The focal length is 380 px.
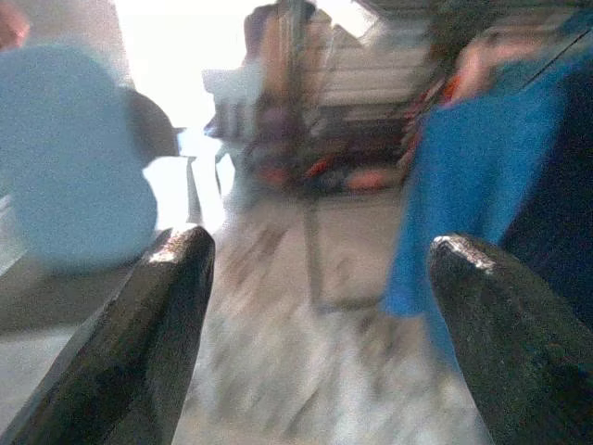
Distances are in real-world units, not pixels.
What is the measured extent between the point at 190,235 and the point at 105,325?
31 millimetres

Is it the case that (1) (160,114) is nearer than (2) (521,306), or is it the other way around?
(2) (521,306)

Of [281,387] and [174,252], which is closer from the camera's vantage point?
[174,252]

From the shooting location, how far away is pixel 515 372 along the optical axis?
0.065 meters

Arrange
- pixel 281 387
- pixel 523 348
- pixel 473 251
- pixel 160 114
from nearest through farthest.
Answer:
1. pixel 523 348
2. pixel 473 251
3. pixel 160 114
4. pixel 281 387

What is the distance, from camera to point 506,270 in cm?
7.6

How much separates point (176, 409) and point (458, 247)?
2.82 inches

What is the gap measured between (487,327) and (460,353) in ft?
0.047

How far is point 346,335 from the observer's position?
1.062 m

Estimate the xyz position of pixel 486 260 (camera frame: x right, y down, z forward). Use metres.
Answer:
(0.041, 0.008, 0.081)

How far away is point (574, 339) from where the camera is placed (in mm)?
59

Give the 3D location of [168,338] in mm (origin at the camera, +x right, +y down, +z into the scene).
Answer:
(-23, 20, 65)

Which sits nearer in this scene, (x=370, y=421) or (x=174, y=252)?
(x=174, y=252)

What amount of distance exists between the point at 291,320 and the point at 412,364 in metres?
0.358

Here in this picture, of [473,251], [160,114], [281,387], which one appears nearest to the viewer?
[473,251]

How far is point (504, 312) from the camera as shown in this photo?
0.069 meters

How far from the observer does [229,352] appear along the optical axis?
1017 millimetres

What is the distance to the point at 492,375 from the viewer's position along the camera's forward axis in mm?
72

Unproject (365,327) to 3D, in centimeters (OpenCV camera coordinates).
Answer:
(19.0, 30.4, 107.9)

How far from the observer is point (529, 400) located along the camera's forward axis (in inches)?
2.44

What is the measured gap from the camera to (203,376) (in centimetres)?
95.5

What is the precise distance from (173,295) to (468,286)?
2.43 inches

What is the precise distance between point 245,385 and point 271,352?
0.376 feet
